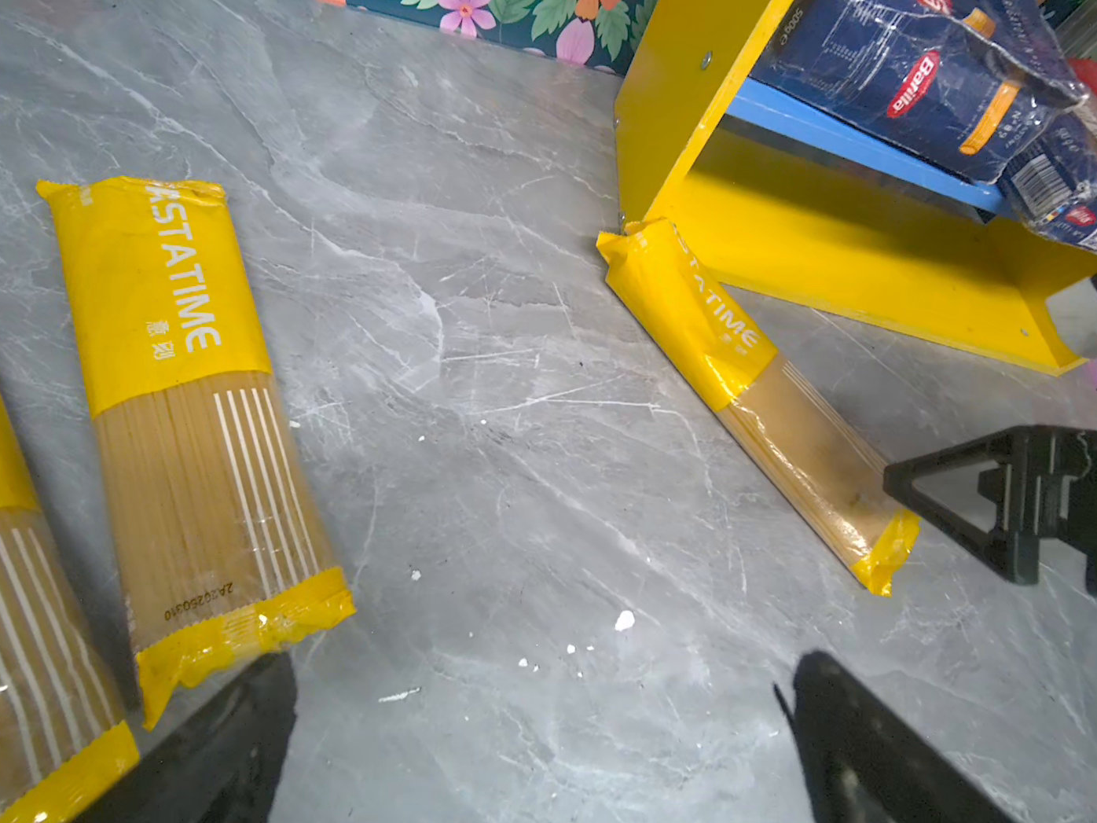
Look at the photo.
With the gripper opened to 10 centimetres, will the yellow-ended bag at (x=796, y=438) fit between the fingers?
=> Yes.
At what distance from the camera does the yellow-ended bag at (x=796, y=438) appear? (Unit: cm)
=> Roughly 37.1 centimetres.
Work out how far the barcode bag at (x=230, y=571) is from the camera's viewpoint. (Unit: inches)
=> Roughly 8.9 inches.
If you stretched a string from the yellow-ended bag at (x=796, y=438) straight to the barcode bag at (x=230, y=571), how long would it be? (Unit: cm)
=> Roughly 34.5 centimetres.
